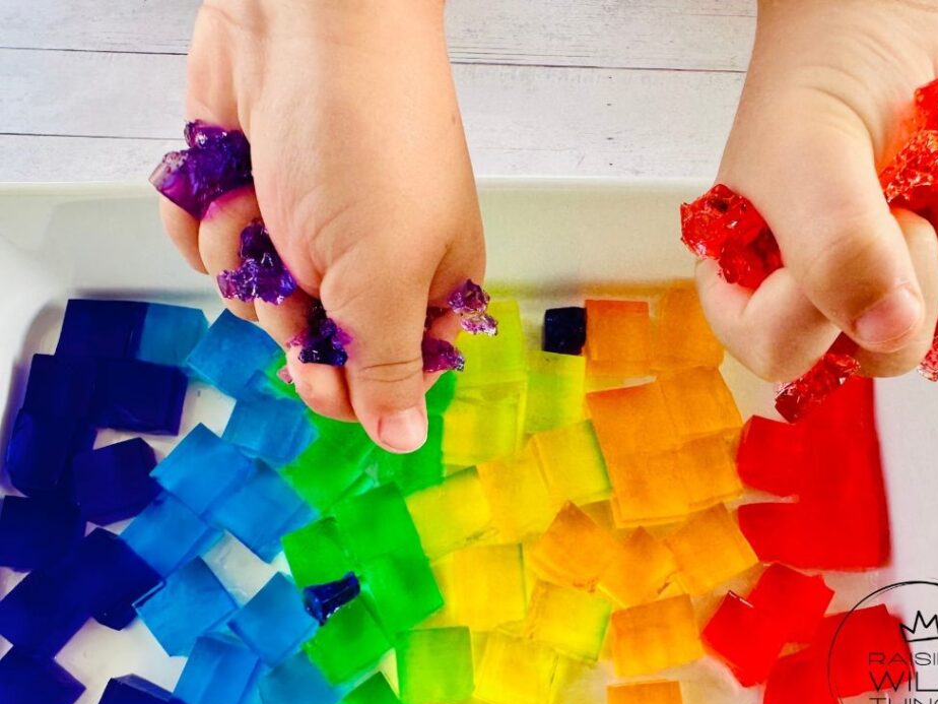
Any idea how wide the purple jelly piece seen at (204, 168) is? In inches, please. 0.6 inches
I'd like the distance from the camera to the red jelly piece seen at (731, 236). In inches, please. 10.2 inches
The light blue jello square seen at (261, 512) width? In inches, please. 0.9 inches
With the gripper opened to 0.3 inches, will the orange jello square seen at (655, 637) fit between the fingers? no
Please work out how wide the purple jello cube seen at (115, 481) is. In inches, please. 0.7 inches
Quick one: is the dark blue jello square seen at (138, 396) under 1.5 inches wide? yes
